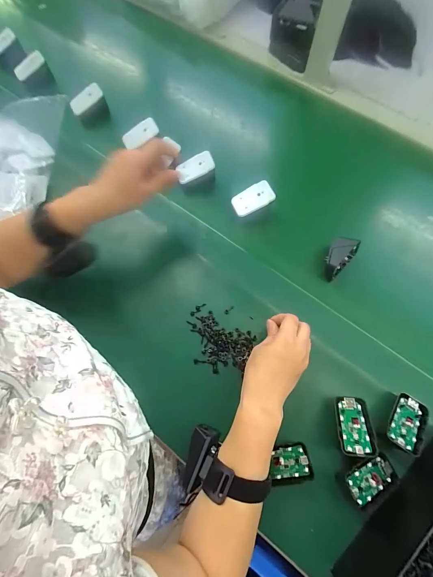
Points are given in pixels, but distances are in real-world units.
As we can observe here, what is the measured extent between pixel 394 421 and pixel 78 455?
1.200 ft

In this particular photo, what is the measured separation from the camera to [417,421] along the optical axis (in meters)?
0.37

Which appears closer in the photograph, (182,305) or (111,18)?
(182,305)

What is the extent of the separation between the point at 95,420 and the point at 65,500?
5.1 centimetres

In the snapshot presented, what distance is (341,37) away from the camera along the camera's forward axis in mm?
567

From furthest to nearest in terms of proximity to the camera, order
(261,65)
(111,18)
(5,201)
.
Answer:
(111,18) → (261,65) → (5,201)

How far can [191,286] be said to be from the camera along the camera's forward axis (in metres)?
0.46

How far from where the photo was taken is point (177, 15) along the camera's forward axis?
2.028ft

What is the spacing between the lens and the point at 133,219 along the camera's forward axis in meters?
0.48

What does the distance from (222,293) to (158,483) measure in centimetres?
27.6

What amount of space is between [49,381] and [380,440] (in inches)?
15.95

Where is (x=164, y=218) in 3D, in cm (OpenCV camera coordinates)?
(-8.7, -11.6, 48.5)

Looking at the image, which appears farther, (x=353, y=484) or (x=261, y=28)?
(x=261, y=28)

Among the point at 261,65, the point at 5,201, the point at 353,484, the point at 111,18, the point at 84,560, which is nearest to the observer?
the point at 84,560

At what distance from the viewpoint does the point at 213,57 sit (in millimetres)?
638

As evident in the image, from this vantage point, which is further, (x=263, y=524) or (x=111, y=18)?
(x=111, y=18)

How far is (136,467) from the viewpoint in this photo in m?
0.25

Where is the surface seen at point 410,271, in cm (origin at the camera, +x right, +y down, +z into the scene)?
(42.6, -3.8, 64.0)

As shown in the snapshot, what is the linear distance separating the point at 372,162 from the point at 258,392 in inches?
21.87

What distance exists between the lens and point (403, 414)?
0.38 metres

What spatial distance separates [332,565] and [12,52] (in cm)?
95.9

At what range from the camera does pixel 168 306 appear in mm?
449

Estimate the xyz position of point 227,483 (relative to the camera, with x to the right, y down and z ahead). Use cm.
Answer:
(1.2, 20.2, 30.1)
